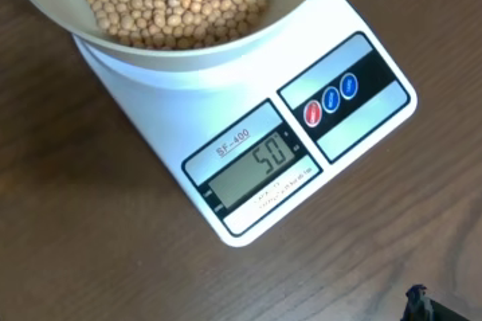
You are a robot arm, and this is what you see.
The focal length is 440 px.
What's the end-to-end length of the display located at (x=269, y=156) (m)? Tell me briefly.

Maybe 0.052 meters.

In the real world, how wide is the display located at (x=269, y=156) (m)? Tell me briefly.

Just about 0.019 meters.

